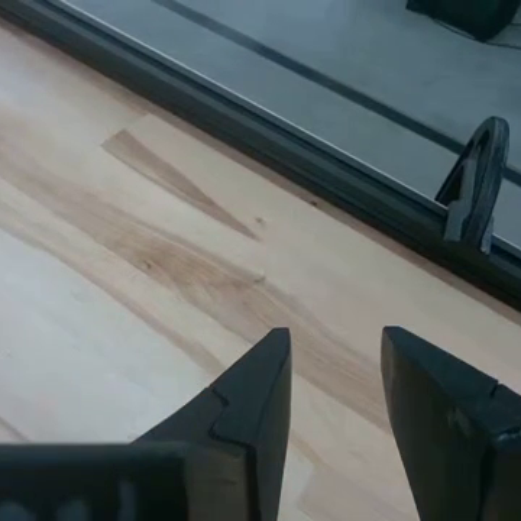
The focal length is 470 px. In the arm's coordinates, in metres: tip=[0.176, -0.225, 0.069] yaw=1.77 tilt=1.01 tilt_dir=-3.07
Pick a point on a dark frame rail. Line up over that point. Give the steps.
Dark frame rail: at (377, 190)
Spot straight below the gripper: (273, 447)
Error right in the picture: about 0.050 m
Error up in the picture: about 0.133 m
Picture right, in the arm's axes = (cos(yaw), sin(yaw)) = (cos(1.77), sin(1.77)) = (-0.198, 0.980)
Picture up, in the arm's axes = (-sin(yaw), cos(yaw)) = (-0.980, -0.198)
Move = error right * picture right + error up * picture up = 0.050 * (-0.198, 0.980) + 0.133 * (-0.980, -0.198) = (-0.140, 0.023) m
Goal = tip + move = (0.176, -0.225) + (-0.140, 0.023) = (0.036, -0.202) m
Length of the move = sqrt((-0.140)^2 + 0.023^2) = 0.142 m
Lined up already (within 0.02 m)? 0.142 >= 0.02, so no
